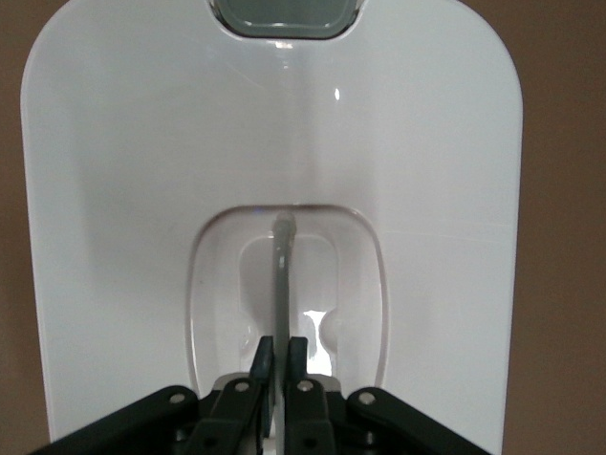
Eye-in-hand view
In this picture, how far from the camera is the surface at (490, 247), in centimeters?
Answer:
Looks like 19 cm.
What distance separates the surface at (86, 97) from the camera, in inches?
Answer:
About 7 in from the camera.
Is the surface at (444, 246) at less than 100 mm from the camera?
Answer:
No.
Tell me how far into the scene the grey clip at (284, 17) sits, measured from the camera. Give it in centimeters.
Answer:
It's roughly 17 cm from the lens.
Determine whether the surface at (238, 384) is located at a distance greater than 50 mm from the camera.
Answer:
Yes.
